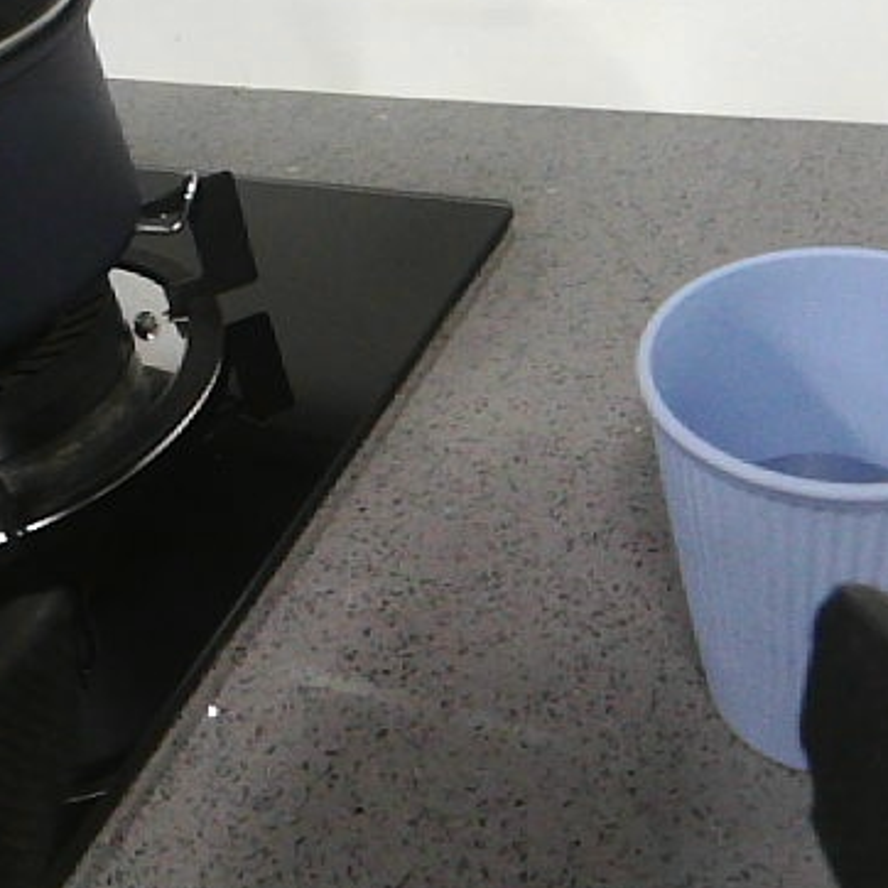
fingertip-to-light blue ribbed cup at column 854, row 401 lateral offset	10 centimeters right
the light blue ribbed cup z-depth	30 centimeters
